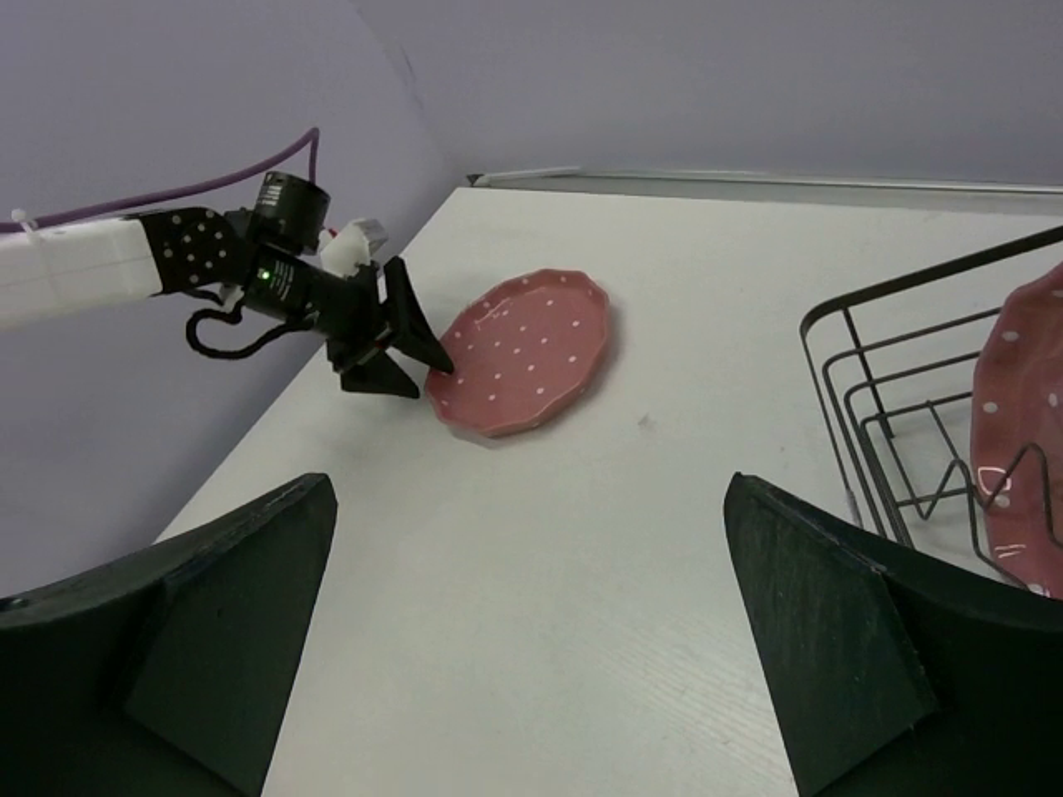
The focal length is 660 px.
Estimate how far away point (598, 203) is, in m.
0.73
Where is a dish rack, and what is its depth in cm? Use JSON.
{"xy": [894, 382], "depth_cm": 44.0}
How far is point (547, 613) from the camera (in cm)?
45.7
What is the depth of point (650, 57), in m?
0.62
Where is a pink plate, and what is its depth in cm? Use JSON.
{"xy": [525, 347], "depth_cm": 62.4}
